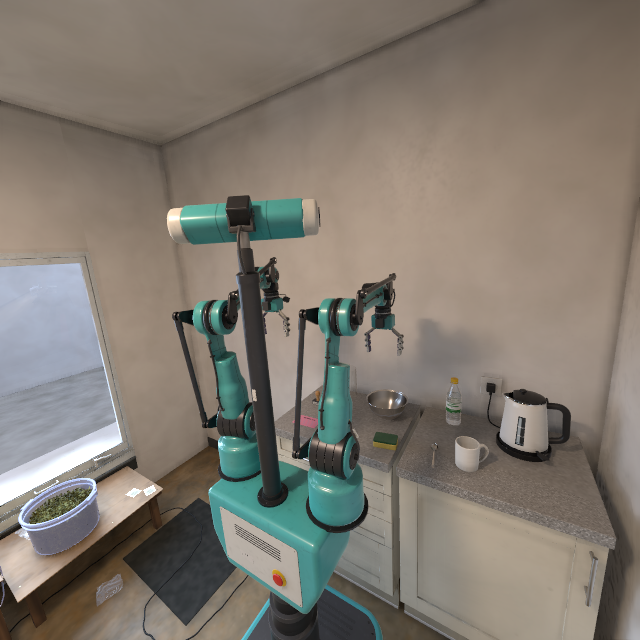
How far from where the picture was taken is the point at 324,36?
1202 millimetres

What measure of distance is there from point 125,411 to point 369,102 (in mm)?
2403

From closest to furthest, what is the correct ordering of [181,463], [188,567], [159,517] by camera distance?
1. [188,567]
2. [159,517]
3. [181,463]

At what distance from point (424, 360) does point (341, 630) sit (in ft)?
3.707

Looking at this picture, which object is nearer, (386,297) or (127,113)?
(386,297)

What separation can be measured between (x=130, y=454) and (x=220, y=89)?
2.384 meters

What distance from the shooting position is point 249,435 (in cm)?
92.9

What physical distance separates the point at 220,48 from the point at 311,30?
0.387 metres

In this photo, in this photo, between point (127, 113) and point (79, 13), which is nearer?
point (79, 13)

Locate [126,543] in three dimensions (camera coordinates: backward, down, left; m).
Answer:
(-1.794, 1.360, 1.177)

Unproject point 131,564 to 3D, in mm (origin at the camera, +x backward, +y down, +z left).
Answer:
(-1660, 1376, 1061)

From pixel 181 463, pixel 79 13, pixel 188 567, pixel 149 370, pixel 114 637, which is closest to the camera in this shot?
pixel 79 13

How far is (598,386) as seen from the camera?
1144 millimetres

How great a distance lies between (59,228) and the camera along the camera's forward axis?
1.714 metres

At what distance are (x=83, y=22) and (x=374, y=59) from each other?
1.121 m

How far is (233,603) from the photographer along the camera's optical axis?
56.76 inches

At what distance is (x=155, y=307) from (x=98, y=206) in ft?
2.408

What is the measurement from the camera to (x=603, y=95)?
97.5cm

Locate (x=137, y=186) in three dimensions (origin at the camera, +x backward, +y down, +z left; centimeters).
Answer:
(-205.8, -93.2, 127.4)

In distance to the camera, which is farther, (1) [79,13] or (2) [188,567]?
(2) [188,567]

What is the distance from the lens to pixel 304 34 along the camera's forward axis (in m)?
1.184

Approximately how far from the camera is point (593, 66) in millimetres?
972

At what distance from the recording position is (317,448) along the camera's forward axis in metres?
0.743
